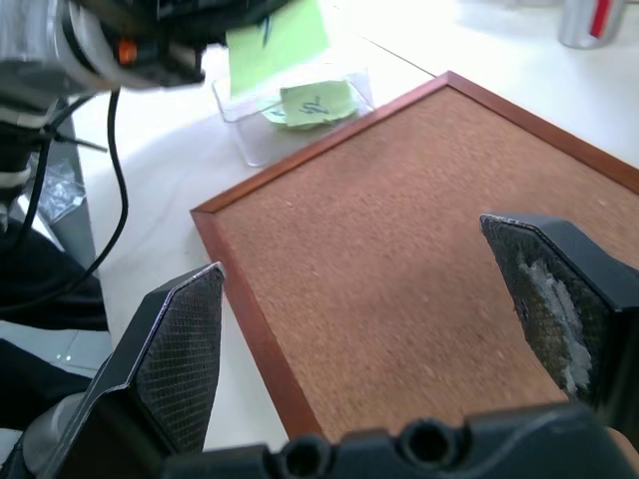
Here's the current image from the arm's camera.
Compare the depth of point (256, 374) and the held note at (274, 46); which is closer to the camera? The held note at (274, 46)
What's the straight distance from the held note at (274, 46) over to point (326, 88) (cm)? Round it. ~23 cm
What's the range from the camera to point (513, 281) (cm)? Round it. ~9 cm
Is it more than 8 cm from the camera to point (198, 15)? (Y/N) Y
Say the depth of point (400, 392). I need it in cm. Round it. ~22 cm
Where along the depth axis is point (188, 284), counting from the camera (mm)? ~85 mm
